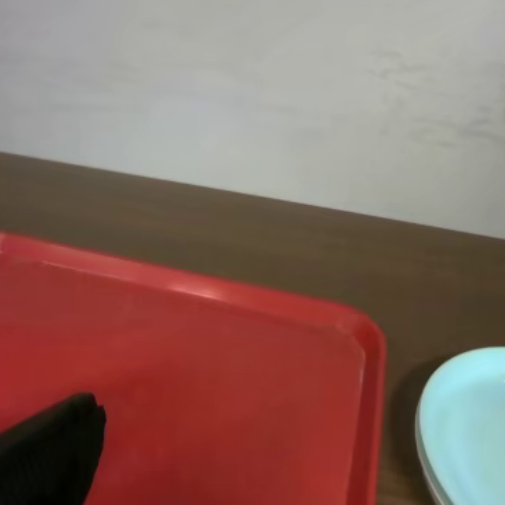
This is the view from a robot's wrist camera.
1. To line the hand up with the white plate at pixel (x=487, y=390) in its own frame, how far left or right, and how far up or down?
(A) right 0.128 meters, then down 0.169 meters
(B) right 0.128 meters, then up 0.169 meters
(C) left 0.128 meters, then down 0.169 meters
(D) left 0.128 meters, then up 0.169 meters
A
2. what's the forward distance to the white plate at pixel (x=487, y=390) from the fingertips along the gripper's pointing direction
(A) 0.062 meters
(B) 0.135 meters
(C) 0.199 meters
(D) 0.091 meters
C
